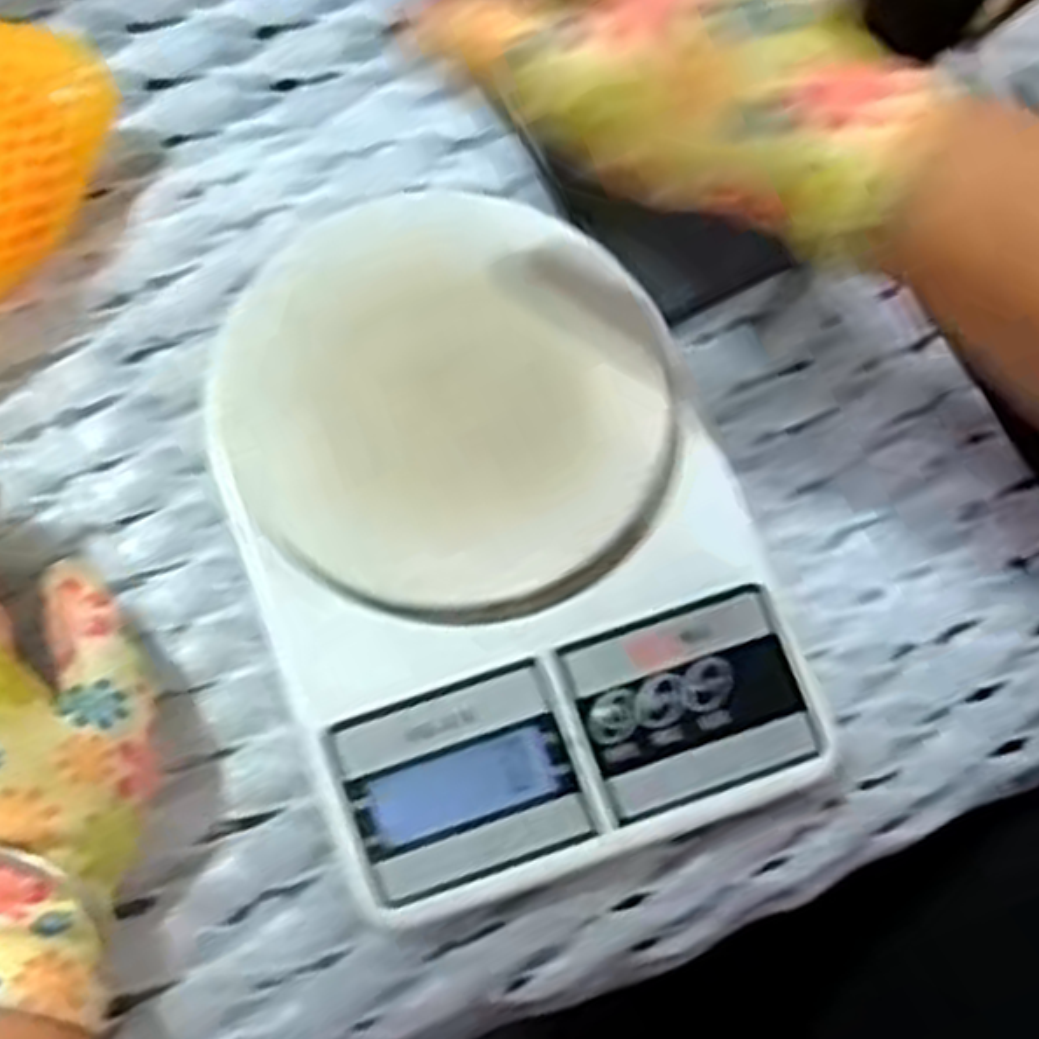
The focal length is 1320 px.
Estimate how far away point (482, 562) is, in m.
0.390
